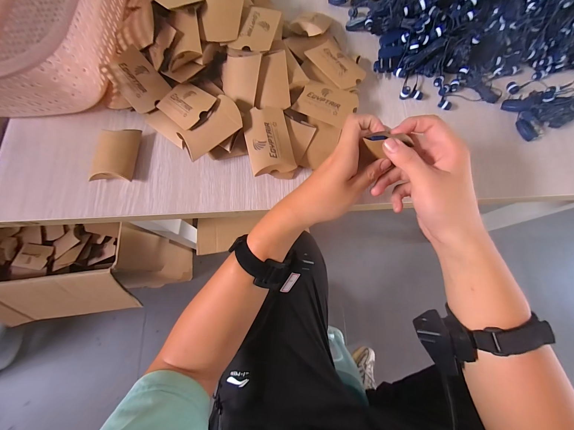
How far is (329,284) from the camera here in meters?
0.98

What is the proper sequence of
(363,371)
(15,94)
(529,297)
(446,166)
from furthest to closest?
(529,297)
(363,371)
(15,94)
(446,166)

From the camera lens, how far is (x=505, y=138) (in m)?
0.34

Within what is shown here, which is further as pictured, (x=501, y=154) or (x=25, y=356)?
(x=25, y=356)

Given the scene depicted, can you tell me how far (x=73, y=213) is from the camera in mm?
319

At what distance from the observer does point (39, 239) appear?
627mm

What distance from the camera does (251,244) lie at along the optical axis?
276 mm

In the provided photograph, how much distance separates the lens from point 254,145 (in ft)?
1.01

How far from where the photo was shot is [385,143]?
24.7 centimetres

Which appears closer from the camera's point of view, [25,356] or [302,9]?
[302,9]

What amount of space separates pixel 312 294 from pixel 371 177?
249 mm

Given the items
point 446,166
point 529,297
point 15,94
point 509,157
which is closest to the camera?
point 446,166

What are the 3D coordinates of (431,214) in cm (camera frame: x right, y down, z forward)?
(14.2, -0.1, 23.8)

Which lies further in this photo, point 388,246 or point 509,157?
point 388,246

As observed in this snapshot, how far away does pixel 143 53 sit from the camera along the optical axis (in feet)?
1.13

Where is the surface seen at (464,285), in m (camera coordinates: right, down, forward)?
(0.179, 0.071, 0.245)

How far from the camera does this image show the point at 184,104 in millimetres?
315

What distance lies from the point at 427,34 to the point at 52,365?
61.43 inches

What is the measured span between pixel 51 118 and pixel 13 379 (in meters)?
1.20

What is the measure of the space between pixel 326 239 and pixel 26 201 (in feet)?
2.72

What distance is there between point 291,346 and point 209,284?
0.641ft

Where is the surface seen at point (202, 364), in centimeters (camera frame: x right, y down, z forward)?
(-9.9, 17.7, 28.6)

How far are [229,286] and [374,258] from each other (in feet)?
2.79
